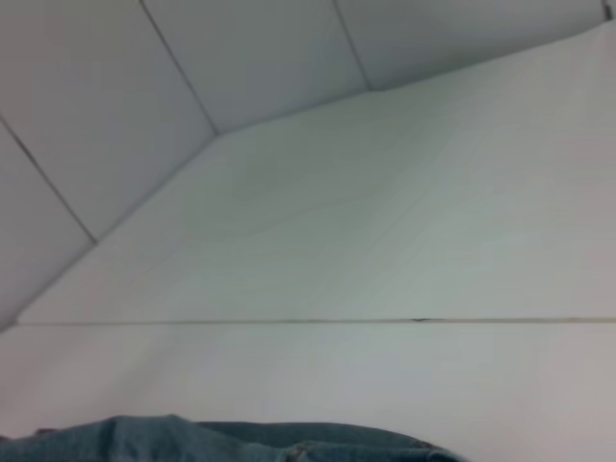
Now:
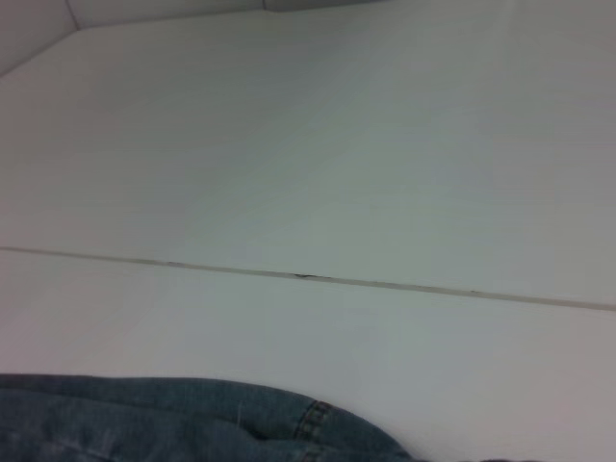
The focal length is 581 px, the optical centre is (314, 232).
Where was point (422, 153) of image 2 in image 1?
[518, 201]
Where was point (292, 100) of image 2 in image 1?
[399, 169]
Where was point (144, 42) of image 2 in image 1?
[271, 137]
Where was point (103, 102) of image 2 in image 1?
[244, 194]
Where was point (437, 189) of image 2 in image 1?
[533, 232]
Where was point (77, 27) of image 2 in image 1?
[216, 133]
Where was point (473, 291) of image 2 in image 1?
[569, 319]
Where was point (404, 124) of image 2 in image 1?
[500, 177]
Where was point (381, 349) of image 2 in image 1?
[491, 377]
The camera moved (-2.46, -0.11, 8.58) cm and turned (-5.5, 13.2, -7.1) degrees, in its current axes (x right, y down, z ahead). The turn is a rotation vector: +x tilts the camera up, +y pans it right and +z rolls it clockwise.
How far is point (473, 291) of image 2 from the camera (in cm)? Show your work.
Match in image 1: (569, 319)
Lens distortion: small
With the camera's turn undone = (569, 319) rotated by (5.5, -13.2, 7.1) degrees = (412, 279)
Disparity in x = 412 - 473 = -61 px
Pixels from centre = 412 - 314 = 98 px
Depth = (focal length * move right - pixels from centre * move ahead) / disparity = (581 * (-2.46) - 98 * 8.58) / (-61) = (-1429.26 - 840.84) / (-61) = -2270.1 / (-61) = 37.2 cm
